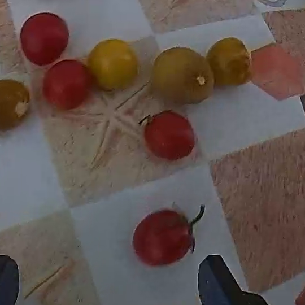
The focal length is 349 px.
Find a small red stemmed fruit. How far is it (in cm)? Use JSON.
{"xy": [163, 237], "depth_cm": 13.0}
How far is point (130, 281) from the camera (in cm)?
14.4
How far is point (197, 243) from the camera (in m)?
0.15
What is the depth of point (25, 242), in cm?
14.5
